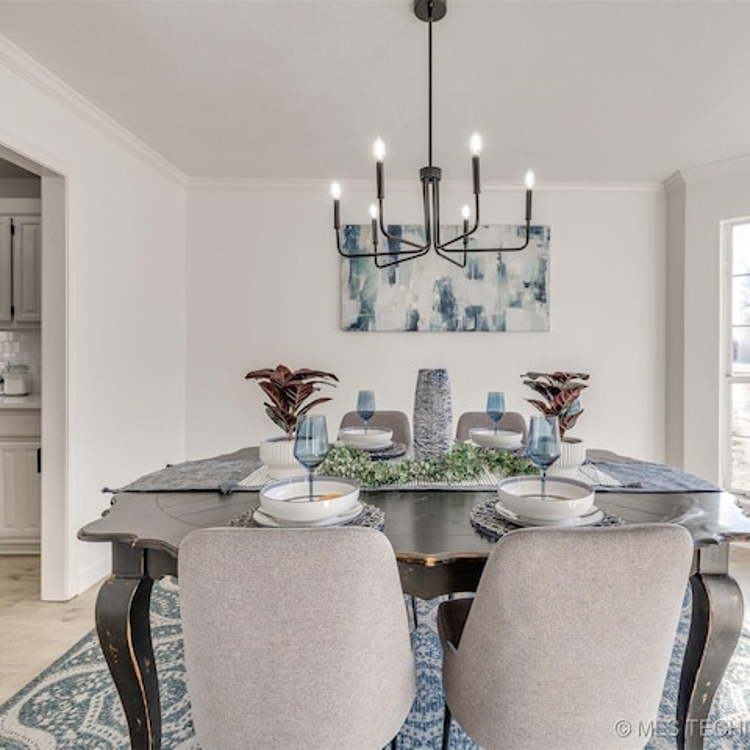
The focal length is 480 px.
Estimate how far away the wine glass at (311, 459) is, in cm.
131.0
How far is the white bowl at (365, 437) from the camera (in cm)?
209.0
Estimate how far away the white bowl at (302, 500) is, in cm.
123.2
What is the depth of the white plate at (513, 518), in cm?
123.0
